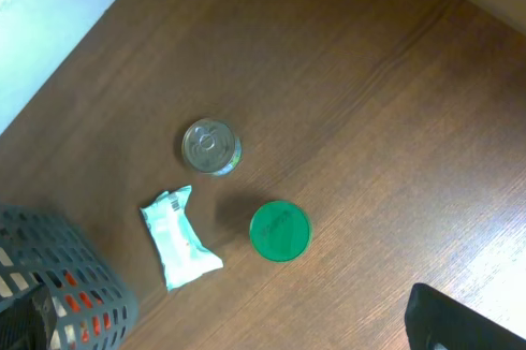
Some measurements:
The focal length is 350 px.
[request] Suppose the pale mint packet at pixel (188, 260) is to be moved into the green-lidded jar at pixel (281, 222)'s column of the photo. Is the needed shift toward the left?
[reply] no
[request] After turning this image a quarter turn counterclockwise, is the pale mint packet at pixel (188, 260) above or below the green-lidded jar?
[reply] below
